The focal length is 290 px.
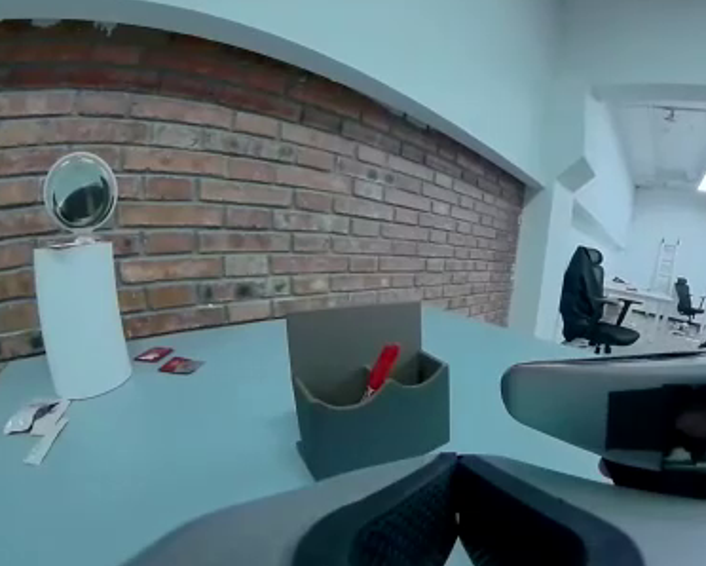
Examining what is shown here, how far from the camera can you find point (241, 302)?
74.8 centimetres

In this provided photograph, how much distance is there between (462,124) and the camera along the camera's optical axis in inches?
36.14

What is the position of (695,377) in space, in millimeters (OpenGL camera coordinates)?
(88, -23, -37)

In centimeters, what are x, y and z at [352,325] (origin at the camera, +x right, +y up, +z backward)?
(-0.2, -4.2, -28.5)

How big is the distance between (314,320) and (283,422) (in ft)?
0.549

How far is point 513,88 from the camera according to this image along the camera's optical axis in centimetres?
107.0

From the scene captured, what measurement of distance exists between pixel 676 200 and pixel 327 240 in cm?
626.1

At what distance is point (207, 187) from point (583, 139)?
5.659 feet

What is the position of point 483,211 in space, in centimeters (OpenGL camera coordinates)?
(60.3, 36.1, -127.3)

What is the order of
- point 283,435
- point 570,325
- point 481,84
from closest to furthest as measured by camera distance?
point 283,435 < point 481,84 < point 570,325

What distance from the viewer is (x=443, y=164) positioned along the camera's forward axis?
3.515 feet

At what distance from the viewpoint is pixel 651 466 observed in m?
0.042

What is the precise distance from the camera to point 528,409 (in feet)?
0.295

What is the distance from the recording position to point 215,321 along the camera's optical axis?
2.347ft

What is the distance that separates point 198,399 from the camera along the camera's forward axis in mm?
394

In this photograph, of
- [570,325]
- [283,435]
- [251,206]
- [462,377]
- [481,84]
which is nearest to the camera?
[283,435]

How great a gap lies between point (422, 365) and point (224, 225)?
59.0 centimetres

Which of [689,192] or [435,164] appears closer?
[435,164]

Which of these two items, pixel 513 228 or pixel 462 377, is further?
pixel 513 228

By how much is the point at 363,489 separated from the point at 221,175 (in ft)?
2.458

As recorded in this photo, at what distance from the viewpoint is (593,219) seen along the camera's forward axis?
2.081m

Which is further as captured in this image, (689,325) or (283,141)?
(689,325)

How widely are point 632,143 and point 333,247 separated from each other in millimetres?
4855
